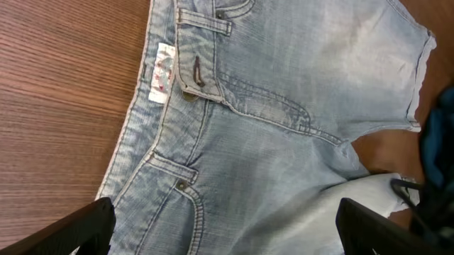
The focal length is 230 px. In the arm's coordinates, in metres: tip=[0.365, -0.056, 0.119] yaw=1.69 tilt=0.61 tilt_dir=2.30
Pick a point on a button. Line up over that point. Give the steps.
Button: at (189, 96)
Going straight down, the gripper lands at: (155, 150)
Offset right in the image ≈ 0.032 m
Offset up in the image ≈ 0.048 m
Image right, in the arm's axes = (cos(yaw), sin(yaw)) = (cos(1.69), sin(1.69)) = (-0.119, 0.993)
Image up, in the arm's axes = (-sin(yaw), cos(yaw)) = (-0.993, -0.119)
Move = offset right × image right + offset up × image up = 0.032 × (-0.119, 0.993) + 0.048 × (-0.993, -0.119) = (-0.051, 0.026) m
Target = tip + move = (0.365, -0.056) + (-0.051, 0.026) = (0.314, -0.030) m
Length of the move = √((-0.051)² + 0.026²) = 0.057 m
Lined up to begin with (within 0.02 m)? 0.057 ≥ 0.02, so no
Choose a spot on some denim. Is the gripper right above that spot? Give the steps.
Denim: at (235, 168)
Going straight down, the gripper lands at: (155, 150)
Offset right in the image ≈ 0.087 m
Offset up in the image ≈ -0.031 m
Image right, in the arm's axes = (cos(yaw), sin(yaw)) = (cos(1.69), sin(1.69)) = (-0.119, 0.993)
Image up, in the arm's axes = (-sin(yaw), cos(yaw)) = (-0.993, -0.119)
Move = offset right × image right + offset up × image up = 0.087 × (-0.119, 0.993) + (-0.031) × (-0.993, -0.119) = (0.020, 0.090) m
Target = tip + move = (0.365, -0.056) + (0.020, 0.090) = (0.385, 0.034) m
Length of the move = √(0.020² + 0.090²) = 0.092 m
Lined up (within 0.02 m)? 0.092 ≥ 0.02, so no
